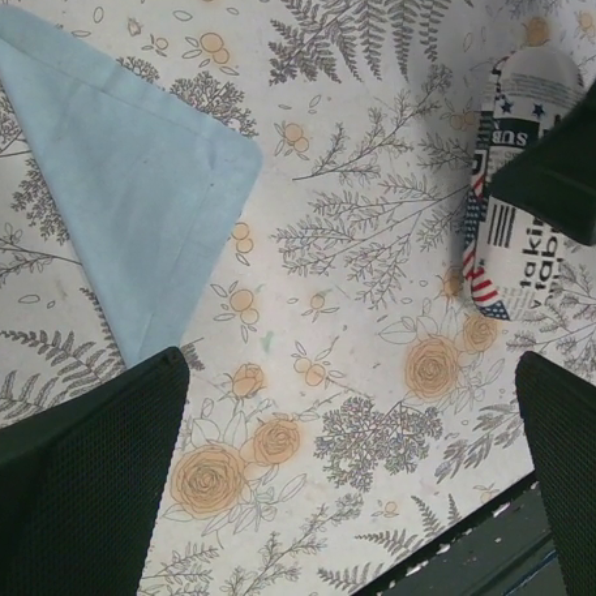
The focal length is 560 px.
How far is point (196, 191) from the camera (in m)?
0.28
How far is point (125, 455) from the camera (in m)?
0.11
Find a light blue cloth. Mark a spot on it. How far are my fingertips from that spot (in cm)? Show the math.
Where the fingertips would meet: pixel (353, 359), depth ≈ 14.9 cm
Light blue cloth: pixel (149, 168), depth ≈ 27.4 cm
Ahead = object depth - fingertip depth = 27.4 - 14.9 = 12.5 cm
Right of the fingertips ≈ -10.2 cm
Down from the fingertips ≈ -7.8 cm
Straight-line distance = sqrt(ahead^2 + right^2 + down^2) = sqrt(12.5^2 + (-10.2)^2 + (-7.8)^2) = 17.9 cm
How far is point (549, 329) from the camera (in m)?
0.39
